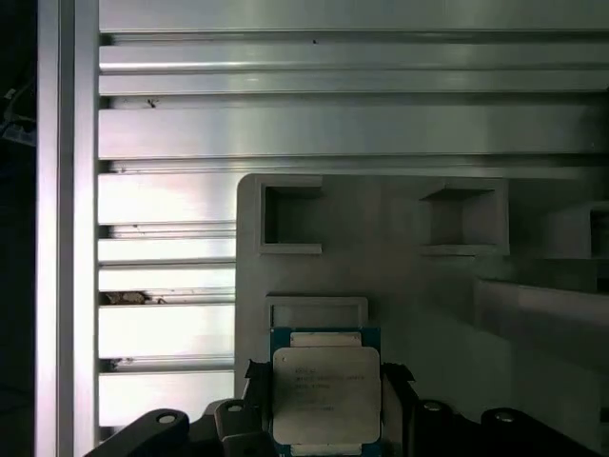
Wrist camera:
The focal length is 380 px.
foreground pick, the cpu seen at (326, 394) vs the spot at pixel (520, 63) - the cpu seen at (326, 394)
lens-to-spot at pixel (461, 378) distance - 9 inches
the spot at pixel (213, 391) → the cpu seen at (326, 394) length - 4 inches
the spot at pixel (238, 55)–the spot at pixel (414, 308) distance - 7 inches
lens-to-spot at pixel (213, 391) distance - 9 inches
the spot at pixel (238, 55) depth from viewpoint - 9 inches
